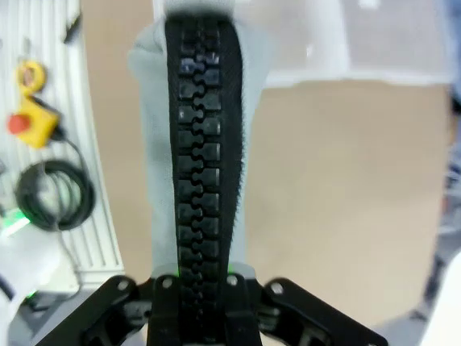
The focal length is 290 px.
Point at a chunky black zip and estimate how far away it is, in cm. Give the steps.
Position in the image: (204, 51)
Edges: (173, 180), (239, 177)
Apparent size = √((239 − 173)² + (180 − 177)²) = 66 px
Physical size ≈ 2.1 cm
Depth = focal length × physical size ÷ apparent size = 290 × 2.1 ÷ 66 = 9.2 cm
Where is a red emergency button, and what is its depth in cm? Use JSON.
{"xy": [19, 123], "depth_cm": 41.6}
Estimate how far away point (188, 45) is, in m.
0.086
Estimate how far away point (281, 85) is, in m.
0.380
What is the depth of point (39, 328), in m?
1.144
